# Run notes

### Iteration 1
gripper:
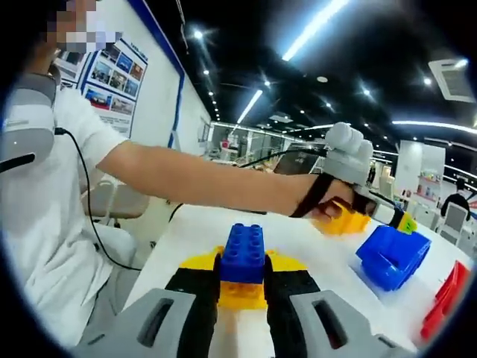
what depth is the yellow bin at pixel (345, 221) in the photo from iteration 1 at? 31.5 cm
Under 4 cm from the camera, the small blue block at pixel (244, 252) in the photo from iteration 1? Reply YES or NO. NO

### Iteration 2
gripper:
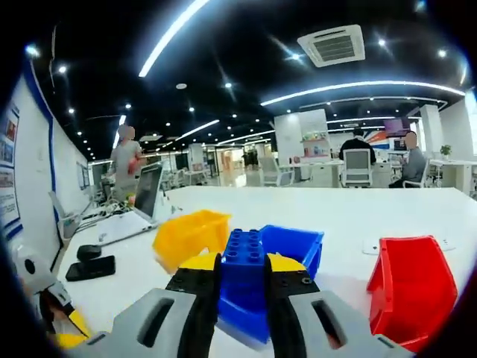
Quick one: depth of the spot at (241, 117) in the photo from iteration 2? 472.8 cm

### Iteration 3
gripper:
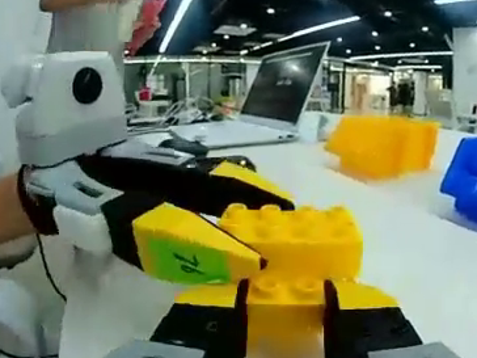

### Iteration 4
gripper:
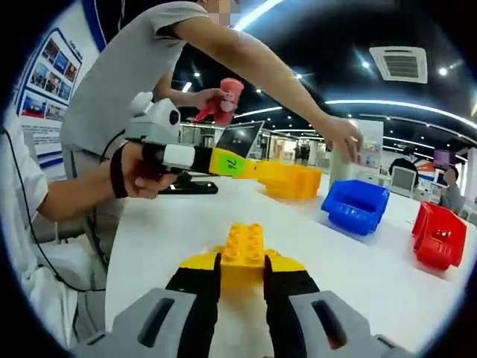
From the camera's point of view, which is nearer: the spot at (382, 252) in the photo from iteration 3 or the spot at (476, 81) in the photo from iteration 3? The spot at (382, 252) in the photo from iteration 3
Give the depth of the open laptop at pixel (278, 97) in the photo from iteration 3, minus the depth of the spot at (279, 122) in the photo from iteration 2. -400.2 cm

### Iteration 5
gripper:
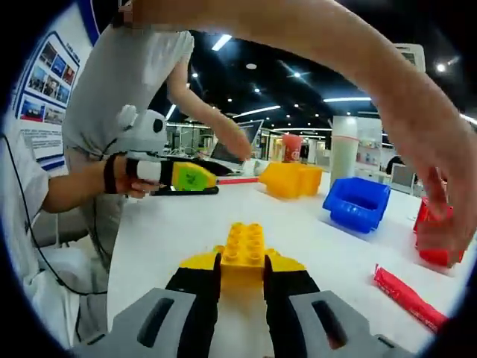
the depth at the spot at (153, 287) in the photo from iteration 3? 16.5 cm
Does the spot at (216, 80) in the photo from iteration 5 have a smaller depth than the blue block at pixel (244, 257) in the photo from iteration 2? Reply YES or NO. NO
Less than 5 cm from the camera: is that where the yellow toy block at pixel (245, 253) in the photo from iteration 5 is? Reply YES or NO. NO
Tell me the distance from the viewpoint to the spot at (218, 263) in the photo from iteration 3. 9.8 cm
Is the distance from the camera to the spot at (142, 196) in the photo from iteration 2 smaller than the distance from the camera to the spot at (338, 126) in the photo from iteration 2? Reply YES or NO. YES
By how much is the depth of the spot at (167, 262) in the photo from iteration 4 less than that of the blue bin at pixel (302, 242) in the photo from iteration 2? 9.9 cm
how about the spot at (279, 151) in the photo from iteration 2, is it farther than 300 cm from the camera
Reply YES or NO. YES
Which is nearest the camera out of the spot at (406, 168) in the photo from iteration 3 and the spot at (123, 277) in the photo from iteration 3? The spot at (123, 277) in the photo from iteration 3
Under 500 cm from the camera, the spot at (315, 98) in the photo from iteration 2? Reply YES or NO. YES
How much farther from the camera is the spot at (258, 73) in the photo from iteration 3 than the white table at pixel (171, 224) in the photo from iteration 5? 68.2 cm
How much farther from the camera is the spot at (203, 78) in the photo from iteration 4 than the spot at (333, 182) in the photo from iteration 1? 317.4 cm
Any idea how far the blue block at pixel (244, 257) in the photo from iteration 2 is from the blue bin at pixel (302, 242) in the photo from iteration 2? 16.9 cm
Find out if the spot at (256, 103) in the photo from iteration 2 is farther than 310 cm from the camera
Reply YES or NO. YES
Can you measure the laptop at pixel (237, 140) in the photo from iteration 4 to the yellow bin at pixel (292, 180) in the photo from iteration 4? 45.2 cm
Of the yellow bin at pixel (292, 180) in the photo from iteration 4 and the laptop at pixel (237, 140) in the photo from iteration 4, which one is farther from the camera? The laptop
